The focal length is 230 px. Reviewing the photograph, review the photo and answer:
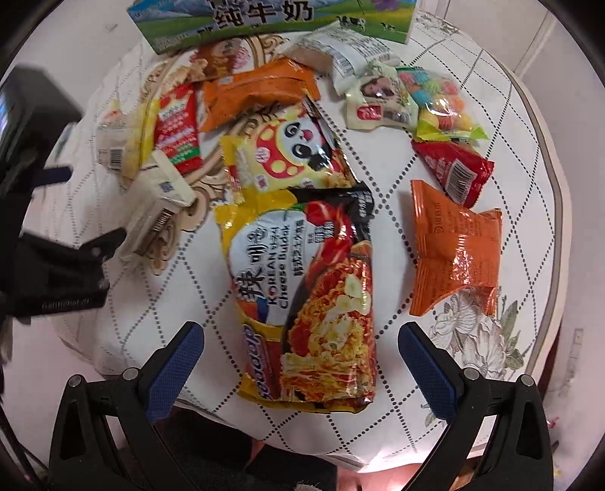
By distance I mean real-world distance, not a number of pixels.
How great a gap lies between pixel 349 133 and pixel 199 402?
0.972 ft

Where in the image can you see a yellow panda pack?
(287, 150)

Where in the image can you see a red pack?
(453, 170)

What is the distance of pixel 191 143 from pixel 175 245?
0.113 metres

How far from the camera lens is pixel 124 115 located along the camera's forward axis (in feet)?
0.788

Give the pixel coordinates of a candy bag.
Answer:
[442, 101]

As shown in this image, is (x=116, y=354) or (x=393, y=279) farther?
(x=116, y=354)

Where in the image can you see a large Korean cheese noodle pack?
(302, 295)

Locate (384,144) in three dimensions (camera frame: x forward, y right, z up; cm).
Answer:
(18.0, 7.4, 9.8)

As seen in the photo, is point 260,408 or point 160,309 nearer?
point 260,408

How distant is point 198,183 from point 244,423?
0.239m

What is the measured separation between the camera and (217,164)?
208 mm

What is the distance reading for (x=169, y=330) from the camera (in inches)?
8.26

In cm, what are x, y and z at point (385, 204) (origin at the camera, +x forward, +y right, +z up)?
(17.2, 6.7, 4.0)

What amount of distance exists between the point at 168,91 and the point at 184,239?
22.6cm

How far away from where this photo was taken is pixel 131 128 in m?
0.234

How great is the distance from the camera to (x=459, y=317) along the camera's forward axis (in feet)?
0.507

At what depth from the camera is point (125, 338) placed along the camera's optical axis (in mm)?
213

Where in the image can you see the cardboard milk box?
(272, 19)

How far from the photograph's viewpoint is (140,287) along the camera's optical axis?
8.56 inches

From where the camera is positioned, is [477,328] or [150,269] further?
[150,269]

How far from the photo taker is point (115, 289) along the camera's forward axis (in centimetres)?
22.0
